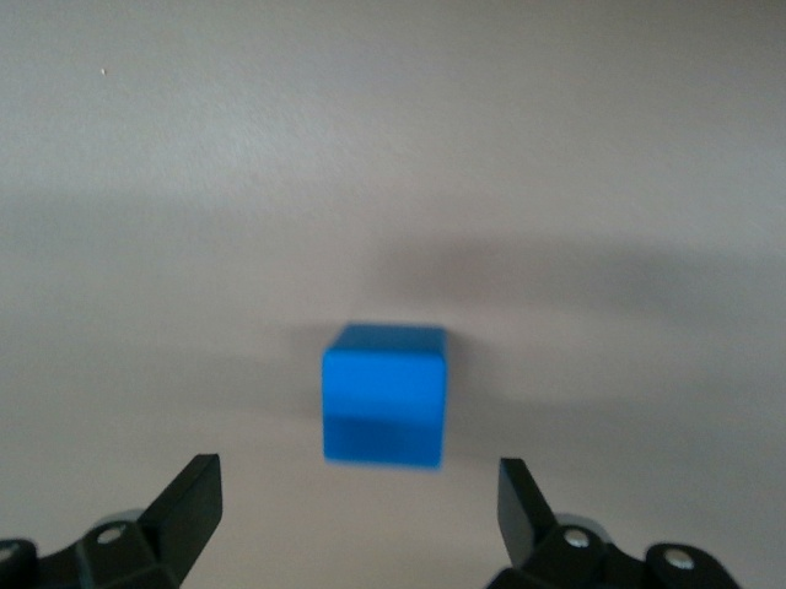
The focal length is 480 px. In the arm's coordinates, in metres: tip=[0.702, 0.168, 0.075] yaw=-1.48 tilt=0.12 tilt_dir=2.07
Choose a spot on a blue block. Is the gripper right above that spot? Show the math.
Blue block: pixel (383, 371)
Going straight down, the gripper lands at: (375, 433)
Error right in the image ≈ 0.003 m
Error up in the image ≈ 0.027 m
Image right, in the arm's axes = (cos(yaw), sin(yaw)) = (cos(-1.48), sin(-1.48)) = (0.091, -0.996)
Image up, in the arm's axes = (-sin(yaw), cos(yaw)) = (0.996, 0.091)
Move = error right · image right + error up · image up = 0.003 · (0.091, -0.996) + 0.027 · (0.996, 0.091) = (0.027, -0.001) m
New position = tip + move = (0.702, 0.168) + (0.027, -0.001) = (0.729, 0.167) m
Distance to move = √(0.027² + (-0.001)²) = 0.027 m
Lined up (within 0.02 m)? 0.027 ≥ 0.02, so no
